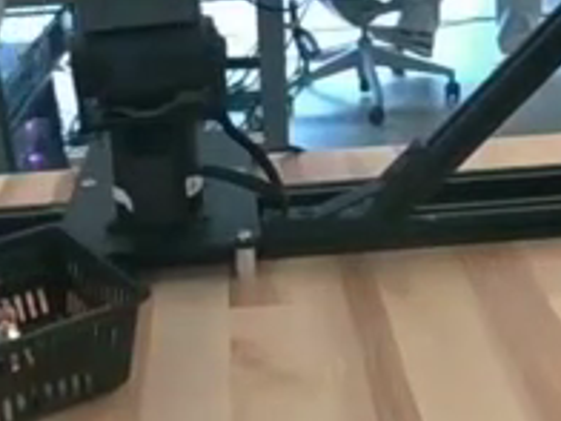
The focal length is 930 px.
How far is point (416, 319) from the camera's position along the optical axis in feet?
1.659

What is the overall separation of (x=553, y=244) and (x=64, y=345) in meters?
0.315

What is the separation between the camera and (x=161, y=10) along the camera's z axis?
532 mm

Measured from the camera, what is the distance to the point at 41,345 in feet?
1.379

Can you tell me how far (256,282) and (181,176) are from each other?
7.9cm

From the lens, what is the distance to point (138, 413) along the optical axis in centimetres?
43.8

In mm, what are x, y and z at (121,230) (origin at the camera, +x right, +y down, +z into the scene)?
(-100, 14, 584)

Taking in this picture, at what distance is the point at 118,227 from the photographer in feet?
1.924

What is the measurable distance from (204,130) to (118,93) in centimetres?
10.6

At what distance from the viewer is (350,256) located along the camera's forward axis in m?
0.581

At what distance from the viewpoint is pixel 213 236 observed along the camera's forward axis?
570 mm

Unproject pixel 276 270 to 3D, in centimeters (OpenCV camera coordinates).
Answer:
(-0.3, 3.8, 57.0)

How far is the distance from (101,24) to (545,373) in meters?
0.301

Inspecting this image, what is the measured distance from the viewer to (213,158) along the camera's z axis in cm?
61.1

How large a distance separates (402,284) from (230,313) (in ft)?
0.337

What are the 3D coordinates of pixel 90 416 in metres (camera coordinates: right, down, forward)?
(-0.092, 0.100, 0.437)

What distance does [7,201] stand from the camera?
0.686m

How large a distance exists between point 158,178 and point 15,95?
5.872 ft
